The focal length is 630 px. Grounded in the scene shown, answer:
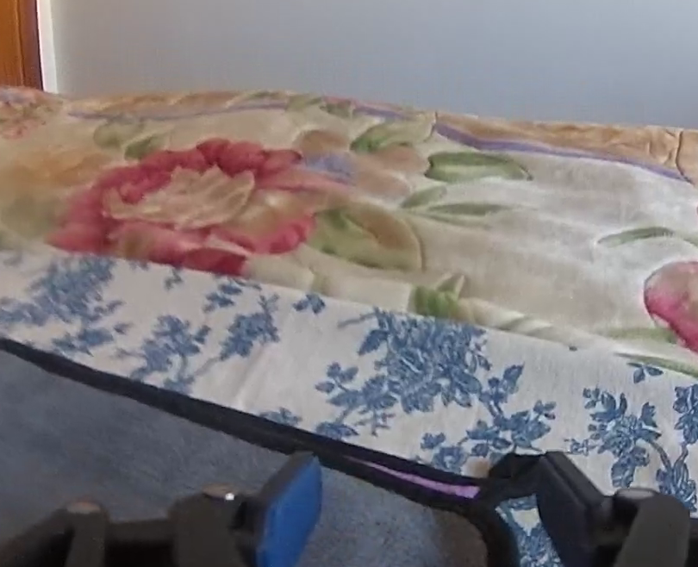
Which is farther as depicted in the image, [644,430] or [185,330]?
[185,330]

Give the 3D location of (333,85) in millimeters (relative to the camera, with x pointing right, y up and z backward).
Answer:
(-44, 483, -1513)

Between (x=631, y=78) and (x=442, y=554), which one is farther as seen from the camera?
(x=631, y=78)

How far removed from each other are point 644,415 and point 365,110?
0.522 meters

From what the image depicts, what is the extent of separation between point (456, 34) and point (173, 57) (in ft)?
2.520

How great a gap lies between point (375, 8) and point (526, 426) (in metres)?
1.328

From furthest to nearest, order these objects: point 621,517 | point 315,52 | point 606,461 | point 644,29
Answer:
1. point 315,52
2. point 644,29
3. point 606,461
4. point 621,517

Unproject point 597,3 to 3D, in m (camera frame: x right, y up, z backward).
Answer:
(0.516, 0.614, -1.207)

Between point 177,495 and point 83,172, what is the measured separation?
494mm

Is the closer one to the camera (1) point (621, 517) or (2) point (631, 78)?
(1) point (621, 517)

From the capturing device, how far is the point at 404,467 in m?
0.233

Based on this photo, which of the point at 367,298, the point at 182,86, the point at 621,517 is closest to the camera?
the point at 621,517

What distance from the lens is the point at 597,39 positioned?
1246mm

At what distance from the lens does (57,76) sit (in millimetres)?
1778

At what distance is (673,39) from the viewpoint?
46.44 inches

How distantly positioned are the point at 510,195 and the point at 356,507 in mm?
389

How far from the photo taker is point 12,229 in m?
0.500

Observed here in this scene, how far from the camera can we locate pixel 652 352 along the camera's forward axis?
0.332 meters

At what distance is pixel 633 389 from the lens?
10.75 inches

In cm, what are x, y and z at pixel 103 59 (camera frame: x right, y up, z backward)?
(-73.2, 65.5, -169.7)

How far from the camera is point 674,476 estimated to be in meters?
0.225

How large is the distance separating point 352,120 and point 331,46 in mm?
867

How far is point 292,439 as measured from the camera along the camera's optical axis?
24.7 centimetres
